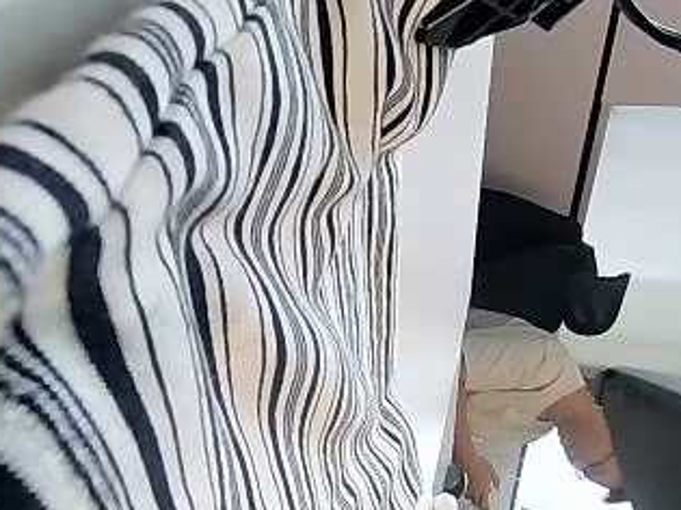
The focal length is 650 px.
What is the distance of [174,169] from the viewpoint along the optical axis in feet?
0.313

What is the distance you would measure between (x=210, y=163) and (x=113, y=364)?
0.123 feet

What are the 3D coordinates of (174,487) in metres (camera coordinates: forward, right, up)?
(0.098, -0.026, -0.036)

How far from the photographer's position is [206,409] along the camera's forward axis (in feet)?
0.363

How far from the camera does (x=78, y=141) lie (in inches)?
2.92

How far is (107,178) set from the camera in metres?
0.077

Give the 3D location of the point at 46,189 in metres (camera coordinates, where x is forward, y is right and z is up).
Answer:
(0.068, -0.030, 0.006)

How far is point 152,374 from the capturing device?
0.304 feet

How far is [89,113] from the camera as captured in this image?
0.077 metres

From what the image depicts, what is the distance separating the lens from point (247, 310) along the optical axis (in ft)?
0.417

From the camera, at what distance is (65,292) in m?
0.077

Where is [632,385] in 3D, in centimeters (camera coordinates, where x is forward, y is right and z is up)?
(9.0, 4.1, -1.8)

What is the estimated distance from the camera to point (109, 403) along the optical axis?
0.275 feet

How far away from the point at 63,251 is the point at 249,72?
0.055m
